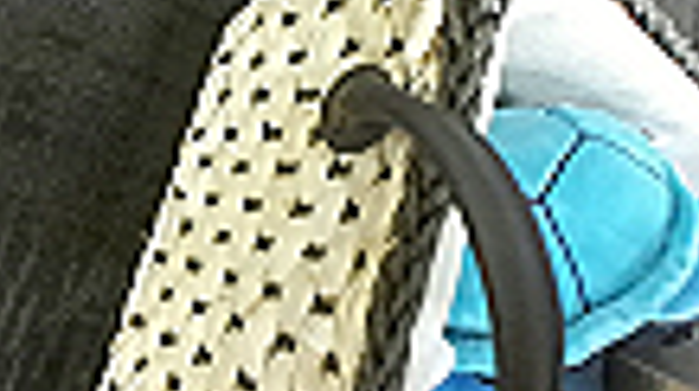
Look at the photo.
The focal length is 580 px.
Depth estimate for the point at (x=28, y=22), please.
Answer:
It's roughly 39 cm from the lens.
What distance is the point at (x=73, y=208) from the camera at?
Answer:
Its depth is about 40 cm.
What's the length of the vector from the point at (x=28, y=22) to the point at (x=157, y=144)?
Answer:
Looks like 11 cm.
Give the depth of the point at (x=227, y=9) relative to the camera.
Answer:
47 cm or so.
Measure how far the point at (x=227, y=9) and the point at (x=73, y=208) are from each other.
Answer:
I'd say 19 cm.
